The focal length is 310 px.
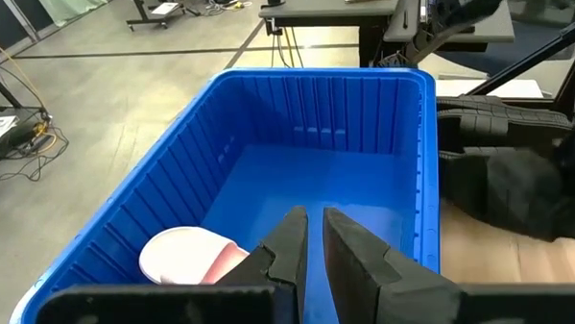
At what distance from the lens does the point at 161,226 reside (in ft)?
1.701

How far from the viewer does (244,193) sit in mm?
671

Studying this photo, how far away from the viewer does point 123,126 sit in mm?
2613

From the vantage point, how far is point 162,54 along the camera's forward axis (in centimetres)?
354.3

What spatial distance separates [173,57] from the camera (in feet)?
11.341

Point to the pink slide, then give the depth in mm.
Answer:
(192,257), 449 mm

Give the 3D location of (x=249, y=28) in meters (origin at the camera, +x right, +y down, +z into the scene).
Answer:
(-0.455, -1.580, 3.687)

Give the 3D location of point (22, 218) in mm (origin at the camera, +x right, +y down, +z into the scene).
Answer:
(-1749, 374, 2018)

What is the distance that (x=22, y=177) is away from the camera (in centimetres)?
233.8

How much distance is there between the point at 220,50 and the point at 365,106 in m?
3.082

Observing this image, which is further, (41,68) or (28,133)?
(41,68)

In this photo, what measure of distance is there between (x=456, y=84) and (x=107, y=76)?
11.748ft

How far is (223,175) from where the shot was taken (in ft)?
2.237

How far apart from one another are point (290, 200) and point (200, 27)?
393.1 centimetres

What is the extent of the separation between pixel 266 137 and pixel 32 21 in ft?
18.727

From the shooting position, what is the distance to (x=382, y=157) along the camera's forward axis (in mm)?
681

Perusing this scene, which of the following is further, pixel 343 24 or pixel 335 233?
pixel 343 24

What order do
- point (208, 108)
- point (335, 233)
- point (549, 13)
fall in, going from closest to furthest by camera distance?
point (335, 233)
point (208, 108)
point (549, 13)
